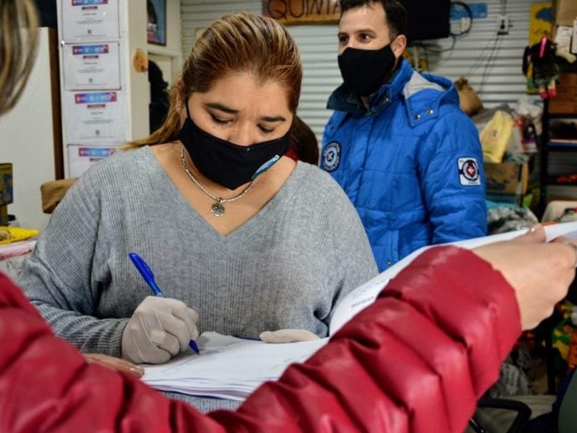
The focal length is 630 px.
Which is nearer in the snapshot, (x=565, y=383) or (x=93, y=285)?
(x=93, y=285)

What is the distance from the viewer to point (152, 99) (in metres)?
5.32

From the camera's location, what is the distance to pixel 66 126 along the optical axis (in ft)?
14.5

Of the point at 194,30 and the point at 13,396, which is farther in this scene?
the point at 194,30

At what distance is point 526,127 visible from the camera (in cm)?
594

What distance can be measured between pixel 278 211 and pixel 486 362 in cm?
93

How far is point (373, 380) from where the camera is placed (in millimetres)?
676

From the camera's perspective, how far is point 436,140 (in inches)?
107

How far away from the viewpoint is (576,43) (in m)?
5.62

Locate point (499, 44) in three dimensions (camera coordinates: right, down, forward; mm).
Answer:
(2186, -1780, 6560)

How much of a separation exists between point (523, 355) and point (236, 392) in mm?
3614

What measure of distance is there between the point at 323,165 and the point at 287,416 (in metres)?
2.62

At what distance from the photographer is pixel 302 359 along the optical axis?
1089mm

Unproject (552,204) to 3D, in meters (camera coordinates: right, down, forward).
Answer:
(2.11, -0.10, 5.08)

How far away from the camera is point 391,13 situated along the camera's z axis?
9.90 feet

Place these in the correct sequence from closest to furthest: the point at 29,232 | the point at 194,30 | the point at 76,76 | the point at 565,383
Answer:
1. the point at 565,383
2. the point at 29,232
3. the point at 76,76
4. the point at 194,30

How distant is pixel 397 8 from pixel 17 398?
2.87 meters

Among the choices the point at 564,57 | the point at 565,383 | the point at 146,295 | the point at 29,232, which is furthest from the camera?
the point at 564,57

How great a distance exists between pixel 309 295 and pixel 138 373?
49 centimetres

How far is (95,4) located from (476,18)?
4.08 metres

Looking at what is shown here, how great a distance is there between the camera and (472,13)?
6.60 metres

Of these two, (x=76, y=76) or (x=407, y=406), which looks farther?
(x=76, y=76)

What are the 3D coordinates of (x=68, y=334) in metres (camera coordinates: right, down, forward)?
(-0.49, 0.26, 1.39)
